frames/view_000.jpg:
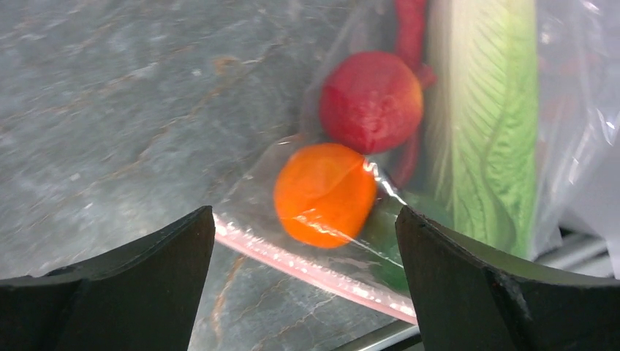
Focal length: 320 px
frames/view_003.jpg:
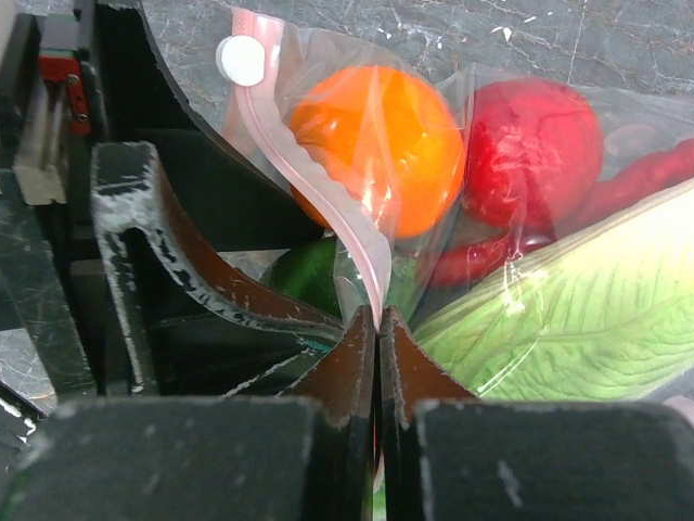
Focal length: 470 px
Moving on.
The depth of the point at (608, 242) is 19.4 centimeters.
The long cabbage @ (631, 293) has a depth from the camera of 18.9 centimeters.
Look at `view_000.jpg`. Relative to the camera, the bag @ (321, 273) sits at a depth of 22.9 centimeters.
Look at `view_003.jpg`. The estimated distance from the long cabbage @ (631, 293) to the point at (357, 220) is 12.9 centimeters.
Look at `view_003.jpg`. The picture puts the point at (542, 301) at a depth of 19.5 centimeters.
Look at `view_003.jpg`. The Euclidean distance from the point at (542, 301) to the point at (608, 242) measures 3.9 centimeters.
